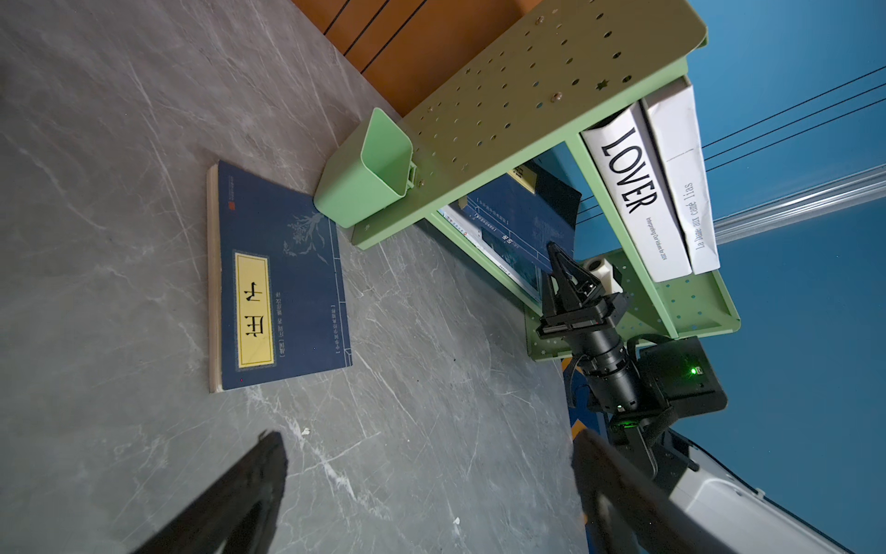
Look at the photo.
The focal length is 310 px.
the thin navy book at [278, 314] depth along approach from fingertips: 18.5 cm
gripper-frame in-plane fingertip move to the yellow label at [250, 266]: 16.1 cm to the left and 3.4 cm down
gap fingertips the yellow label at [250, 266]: 25.5 cm
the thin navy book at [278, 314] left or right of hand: Left
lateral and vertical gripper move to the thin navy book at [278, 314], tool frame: 14.1 cm to the left and 7.7 cm down
